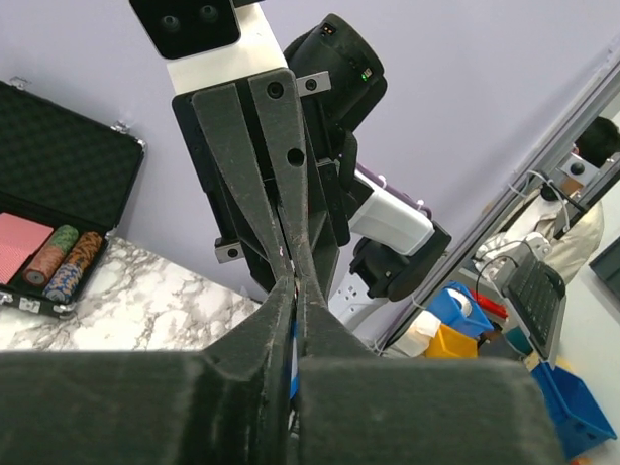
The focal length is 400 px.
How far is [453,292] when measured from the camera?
4.083ft

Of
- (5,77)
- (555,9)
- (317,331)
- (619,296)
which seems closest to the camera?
(317,331)

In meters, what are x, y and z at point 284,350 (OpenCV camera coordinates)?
(-0.005, 0.025, 0.083)

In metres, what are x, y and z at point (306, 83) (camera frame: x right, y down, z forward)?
(-0.002, -0.077, 0.205)

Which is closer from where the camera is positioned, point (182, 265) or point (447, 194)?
point (447, 194)

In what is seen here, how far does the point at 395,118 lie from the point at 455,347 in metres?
0.69

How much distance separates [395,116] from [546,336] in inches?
20.03

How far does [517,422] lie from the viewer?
0.098 ft

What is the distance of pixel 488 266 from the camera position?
0.87m

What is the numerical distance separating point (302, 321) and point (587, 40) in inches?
31.98

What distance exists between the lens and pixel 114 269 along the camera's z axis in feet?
2.65

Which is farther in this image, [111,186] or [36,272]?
[111,186]

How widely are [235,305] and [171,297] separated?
14.5cm

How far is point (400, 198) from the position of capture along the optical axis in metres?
0.49

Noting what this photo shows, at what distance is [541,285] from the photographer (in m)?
0.88

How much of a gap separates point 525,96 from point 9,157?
3.191ft

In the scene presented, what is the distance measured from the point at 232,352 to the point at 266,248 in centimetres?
9.2

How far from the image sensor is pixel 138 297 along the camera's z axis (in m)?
0.79

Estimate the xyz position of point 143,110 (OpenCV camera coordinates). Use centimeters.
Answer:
(-33.1, -24.3, 79.0)

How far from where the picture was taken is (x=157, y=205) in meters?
0.90

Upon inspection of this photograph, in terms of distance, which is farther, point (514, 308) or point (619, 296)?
point (619, 296)

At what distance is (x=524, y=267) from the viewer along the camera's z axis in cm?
86.2

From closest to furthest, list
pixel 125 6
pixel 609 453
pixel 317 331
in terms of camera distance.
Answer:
pixel 317 331 < pixel 125 6 < pixel 609 453
